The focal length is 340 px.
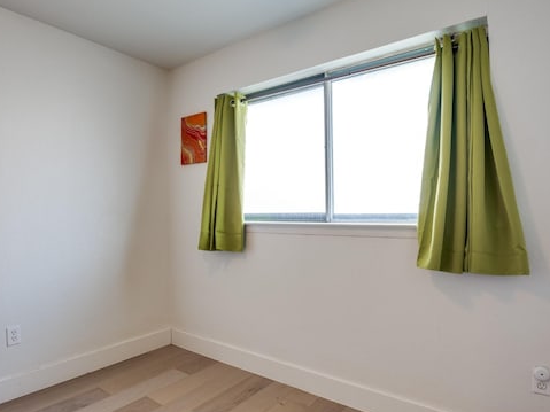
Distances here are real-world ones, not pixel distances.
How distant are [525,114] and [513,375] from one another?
44.8 inches

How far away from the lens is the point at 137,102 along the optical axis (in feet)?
9.11

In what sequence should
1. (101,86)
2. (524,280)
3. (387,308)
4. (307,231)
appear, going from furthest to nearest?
(101,86)
(307,231)
(387,308)
(524,280)

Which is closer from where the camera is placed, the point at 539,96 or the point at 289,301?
the point at 539,96

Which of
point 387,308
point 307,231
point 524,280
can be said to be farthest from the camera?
point 307,231

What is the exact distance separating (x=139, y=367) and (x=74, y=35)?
2.37m

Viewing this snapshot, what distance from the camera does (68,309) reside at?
90.2 inches

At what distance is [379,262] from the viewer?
1.82m

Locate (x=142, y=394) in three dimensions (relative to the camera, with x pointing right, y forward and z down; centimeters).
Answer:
(-80, 203, 115)

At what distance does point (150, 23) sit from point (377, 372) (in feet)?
8.25

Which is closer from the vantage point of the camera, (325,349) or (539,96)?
(539,96)

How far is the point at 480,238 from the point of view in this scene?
4.79 feet

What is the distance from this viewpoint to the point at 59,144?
2.30 meters

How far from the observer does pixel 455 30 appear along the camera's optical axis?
1.66 meters

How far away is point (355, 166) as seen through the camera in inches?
80.4

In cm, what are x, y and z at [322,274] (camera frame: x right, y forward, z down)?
(29, 203, 42)

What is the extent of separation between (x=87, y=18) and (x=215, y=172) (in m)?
1.22

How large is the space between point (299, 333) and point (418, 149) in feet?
4.26

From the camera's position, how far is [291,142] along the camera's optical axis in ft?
7.70

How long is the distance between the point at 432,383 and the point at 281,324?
0.93 meters

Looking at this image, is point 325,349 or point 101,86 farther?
point 101,86

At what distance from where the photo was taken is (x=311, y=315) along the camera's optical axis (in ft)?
6.78

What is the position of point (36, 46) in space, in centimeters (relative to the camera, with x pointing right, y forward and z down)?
(-150, 220, -100)
